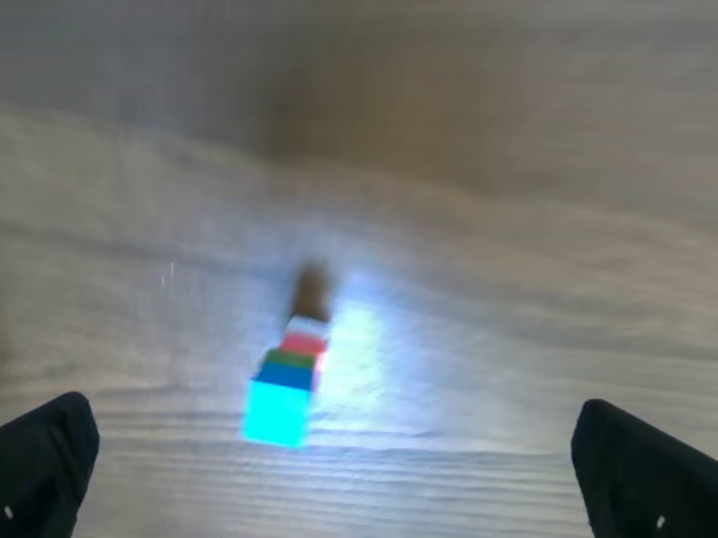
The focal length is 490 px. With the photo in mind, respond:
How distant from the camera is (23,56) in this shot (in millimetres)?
278

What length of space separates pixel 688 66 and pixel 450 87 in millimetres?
132

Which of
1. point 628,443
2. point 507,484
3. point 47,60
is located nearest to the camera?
point 628,443

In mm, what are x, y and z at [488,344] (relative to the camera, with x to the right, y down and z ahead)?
(80, 47, 307)

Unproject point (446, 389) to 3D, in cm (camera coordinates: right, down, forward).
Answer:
(5.5, 7.6, 31.2)

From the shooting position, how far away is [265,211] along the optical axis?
293mm

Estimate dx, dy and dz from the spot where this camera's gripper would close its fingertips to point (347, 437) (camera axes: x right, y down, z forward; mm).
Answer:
(-2, 78, 218)

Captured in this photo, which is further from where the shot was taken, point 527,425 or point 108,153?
point 527,425

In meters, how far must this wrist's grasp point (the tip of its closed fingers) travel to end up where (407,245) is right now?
0.206

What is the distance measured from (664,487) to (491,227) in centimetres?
23.0

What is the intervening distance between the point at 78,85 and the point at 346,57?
160mm

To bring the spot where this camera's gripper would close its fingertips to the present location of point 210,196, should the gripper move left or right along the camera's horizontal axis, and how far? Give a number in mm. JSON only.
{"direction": "left", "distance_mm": 84}

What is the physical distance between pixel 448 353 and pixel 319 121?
6.33 inches

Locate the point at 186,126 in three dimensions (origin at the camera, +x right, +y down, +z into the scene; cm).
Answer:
(-10.3, -8.5, 28.5)

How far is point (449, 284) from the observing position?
30.1cm

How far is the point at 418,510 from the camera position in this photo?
1.069ft

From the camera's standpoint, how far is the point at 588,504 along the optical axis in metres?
0.094

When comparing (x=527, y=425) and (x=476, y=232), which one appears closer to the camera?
(x=476, y=232)

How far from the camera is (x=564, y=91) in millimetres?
286

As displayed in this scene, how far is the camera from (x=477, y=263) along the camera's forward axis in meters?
0.299

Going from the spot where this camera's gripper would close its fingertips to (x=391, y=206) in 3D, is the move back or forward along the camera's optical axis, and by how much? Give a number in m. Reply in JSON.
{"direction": "forward", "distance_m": 0.194}

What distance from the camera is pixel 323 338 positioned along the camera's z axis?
280 millimetres

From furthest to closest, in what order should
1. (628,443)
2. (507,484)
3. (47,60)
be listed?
(507,484) → (47,60) → (628,443)

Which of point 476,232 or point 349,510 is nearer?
point 476,232

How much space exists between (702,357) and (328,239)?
0.791ft

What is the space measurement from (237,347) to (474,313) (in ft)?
0.490

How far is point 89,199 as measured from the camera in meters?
0.290
